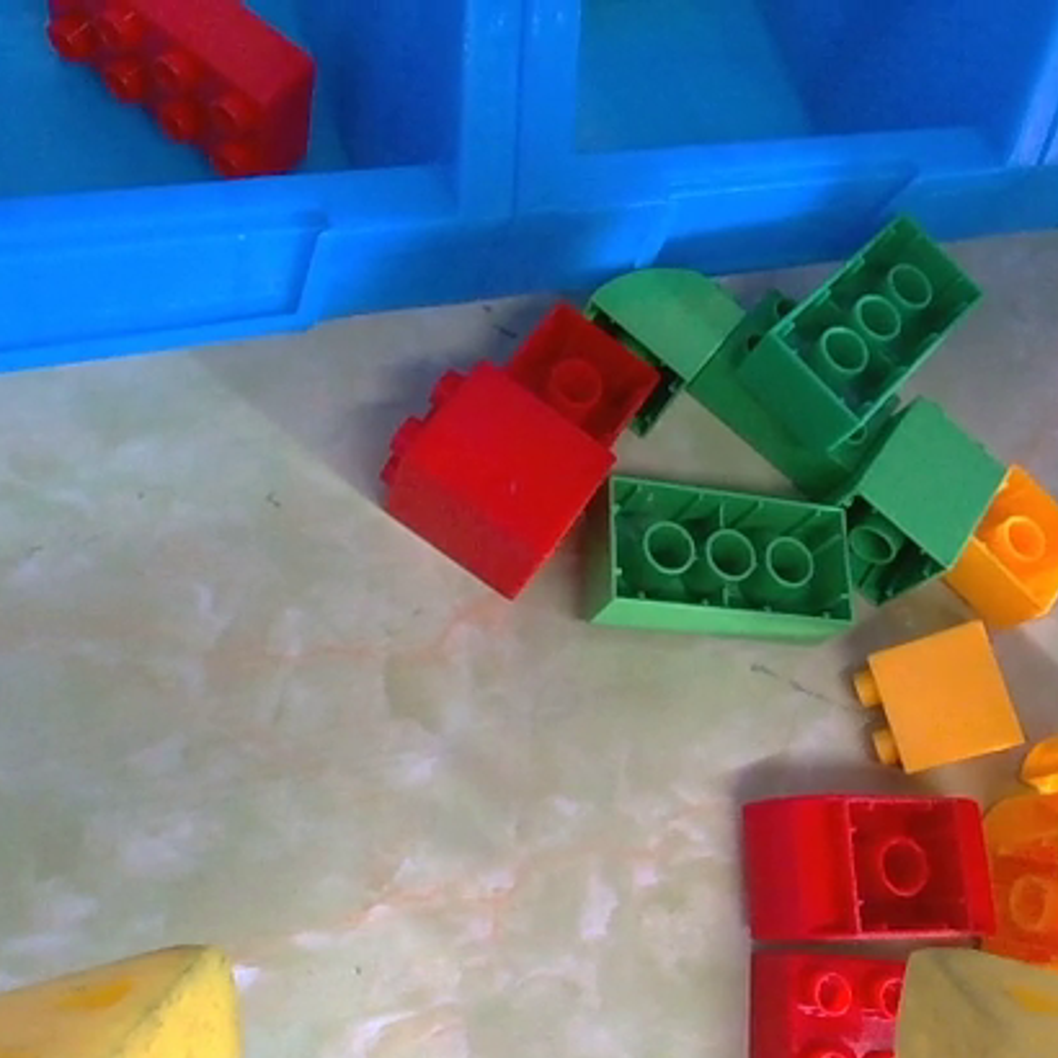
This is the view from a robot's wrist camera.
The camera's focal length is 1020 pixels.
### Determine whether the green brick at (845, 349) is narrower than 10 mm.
no

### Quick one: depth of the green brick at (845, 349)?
253 mm

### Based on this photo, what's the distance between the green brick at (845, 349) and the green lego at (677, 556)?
68 mm

